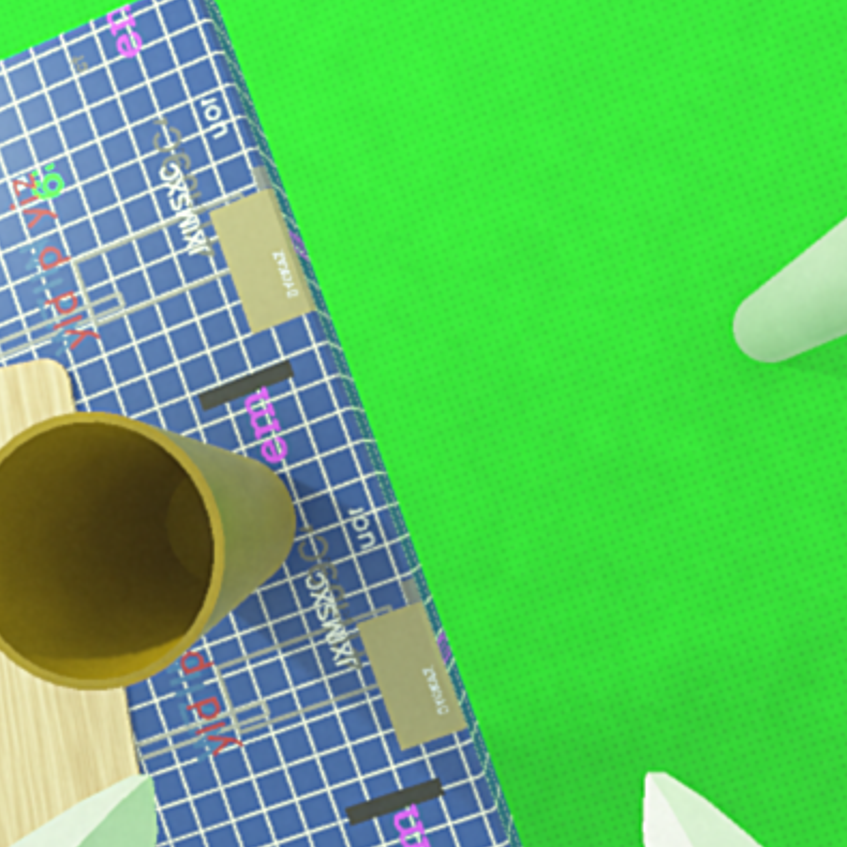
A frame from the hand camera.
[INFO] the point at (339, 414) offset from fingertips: 40 millimeters to the left / 29 millimeters up / 219 millimeters forward
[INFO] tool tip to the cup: 215 millimeters
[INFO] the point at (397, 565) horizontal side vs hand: left
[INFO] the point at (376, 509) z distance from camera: 340 millimeters
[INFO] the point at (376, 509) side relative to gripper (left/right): left
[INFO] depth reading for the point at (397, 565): 340 millimeters
